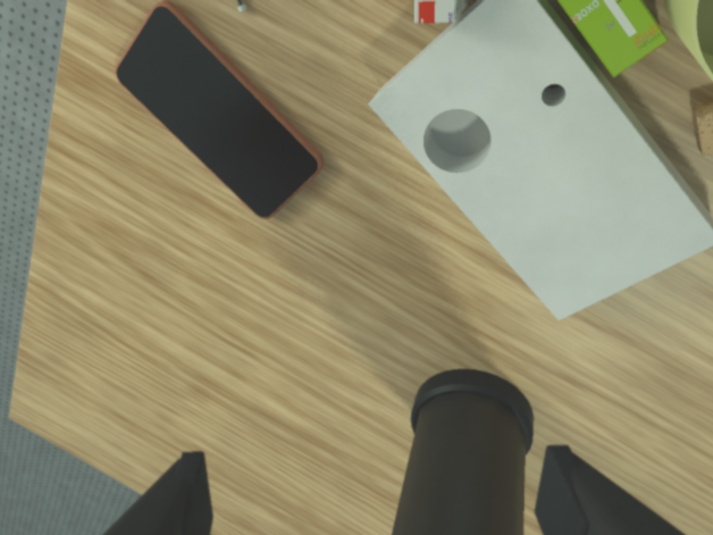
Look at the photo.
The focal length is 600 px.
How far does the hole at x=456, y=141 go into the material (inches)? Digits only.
1.0

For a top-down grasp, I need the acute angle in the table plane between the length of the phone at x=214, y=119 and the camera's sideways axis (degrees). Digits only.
44

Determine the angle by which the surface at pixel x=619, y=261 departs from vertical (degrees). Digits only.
90

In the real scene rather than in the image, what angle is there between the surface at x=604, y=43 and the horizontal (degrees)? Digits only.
0

